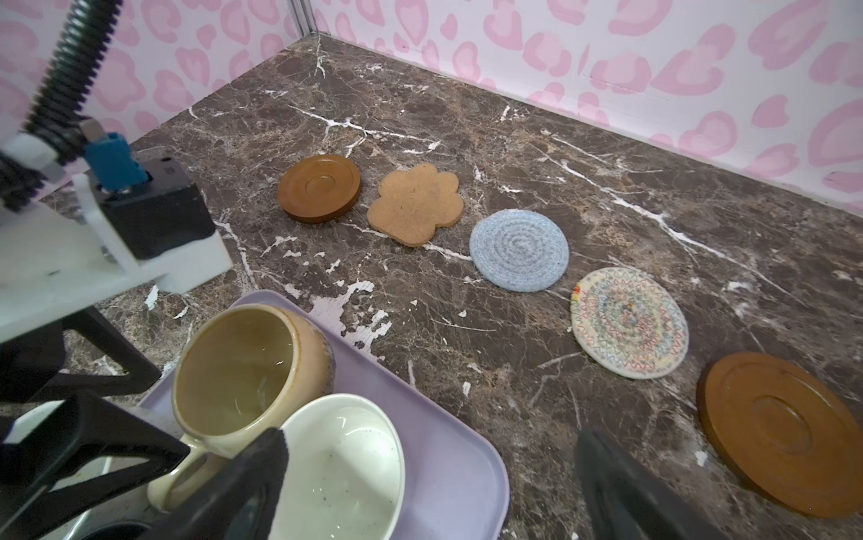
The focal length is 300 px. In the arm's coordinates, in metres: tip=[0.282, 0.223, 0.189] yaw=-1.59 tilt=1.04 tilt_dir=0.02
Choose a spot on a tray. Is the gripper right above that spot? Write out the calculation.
Tray: at (456, 482)
Where the gripper would land: (441, 463)
Gap right in the picture ≈ 0.012 m
Gap up in the picture ≈ -0.012 m
Picture right, in the arm's axes = (cos(yaw), sin(yaw)) = (cos(-1.59), sin(-1.59)) = (-0.019, -1.000)
Picture up, in the arm's axes = (-sin(yaw), cos(yaw)) = (1.000, -0.019)
Move = gap right * picture right + gap up * picture up = 0.012 * (-0.019, -1.000) + (-0.012) * (1.000, -0.019) = (-0.012, -0.012) m
Target = tip + move = (0.282, 0.223) + (-0.012, -0.012) = (0.270, 0.211) m
Distance to move = sqrt((-0.012)^2 + (-0.012)^2) = 0.017 m
Lined up (within 0.02 m)? 0.017 < 0.02, so yes
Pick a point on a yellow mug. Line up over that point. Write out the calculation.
Yellow mug: at (256, 366)
Where the gripper would land: (441, 463)
Gap right in the picture ≈ -0.155 m
Gap up in the picture ≈ 0.068 m
Picture right, in the arm's axes = (cos(yaw), sin(yaw)) = (cos(-1.59), sin(-1.59)) = (-0.019, -1.000)
Picture up, in the arm's axes = (-sin(yaw), cos(yaw)) = (1.000, -0.019)
Move = gap right * picture right + gap up * picture up = -0.155 * (-0.019, -1.000) + 0.068 * (1.000, -0.019) = (0.071, 0.154) m
Target = tip + move = (0.282, 0.223) + (0.071, 0.154) = (0.353, 0.377) m
Distance to move = sqrt(0.071^2 + 0.154^2) = 0.170 m
Already lined up (within 0.02 m)? 0.170 >= 0.02, so no
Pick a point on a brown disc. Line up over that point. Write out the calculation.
Brown disc: at (319, 188)
Where the gripper would land: (441, 463)
Gap right in the picture ≈ -0.152 m
Gap up in the picture ≈ 0.295 m
Picture right, in the arm's axes = (cos(yaw), sin(yaw)) = (cos(-1.59), sin(-1.59)) = (-0.019, -1.000)
Picture up, in the arm's axes = (-sin(yaw), cos(yaw)) = (1.000, -0.019)
Move = gap right * picture right + gap up * picture up = -0.152 * (-0.019, -1.000) + 0.295 * (1.000, -0.019) = (0.298, 0.146) m
Target = tip + move = (0.282, 0.223) + (0.298, 0.146) = (0.580, 0.369) m
Distance to move = sqrt(0.298^2 + 0.146^2) = 0.332 m
Already lined up (within 0.02 m)? 0.332 >= 0.02, so no
